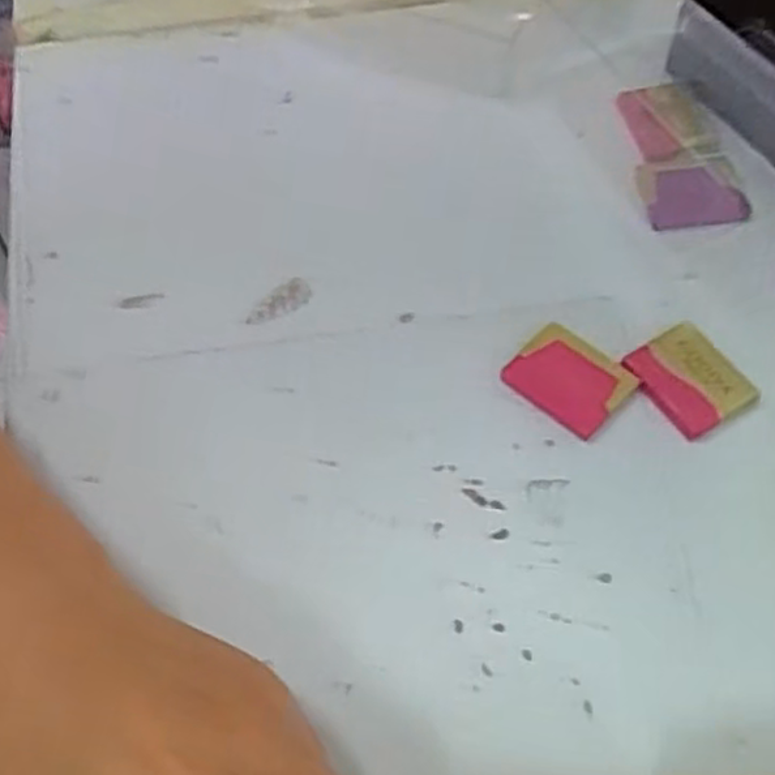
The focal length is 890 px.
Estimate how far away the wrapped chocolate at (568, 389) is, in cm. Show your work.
Edge pixels: (523, 346), (617, 413)
Physical size ≈ 4.2 cm
Apparent size = √((617 − 523)² + (413 − 346)²) = 115 px
Distance = focal length × physical size / apparent size = 890 × 4.2 / 115 = 32.5 cm
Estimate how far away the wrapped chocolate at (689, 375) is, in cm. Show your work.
Edge pixels: (651, 339), (729, 422)
Physical size ≈ 4.1 cm
Apparent size = √((729 − 651)² + (422 − 339)²) = 114 px
Distance = focal length × physical size / apparent size = 890 × 4.1 / 114 = 32.0 cm
